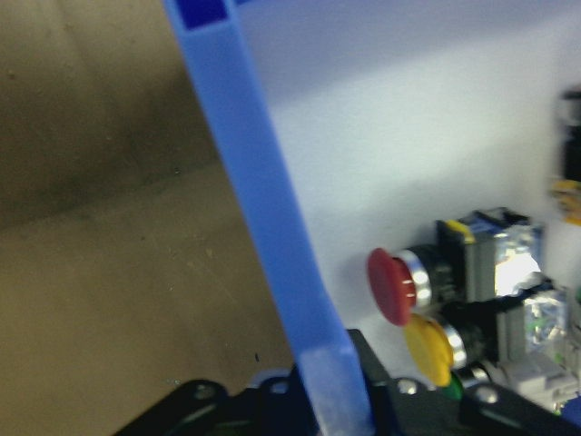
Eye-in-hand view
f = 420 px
Distance from camera: which is greater, the spot at pixel (240, 272) or the spot at pixel (513, 21)?
the spot at pixel (240, 272)
Looking at this photo, what's the depth of the spot at pixel (234, 403)?
11.2 centimeters
From this vantage point, how far off is the spot at pixel (128, 294)?
25.5 centimeters
Give me the range from the camera to the spot at pixel (367, 204).
21.9 centimeters
Quick check: how far is the spot at pixel (367, 204) from the spot at pixel (234, 403)?
13.2 centimeters
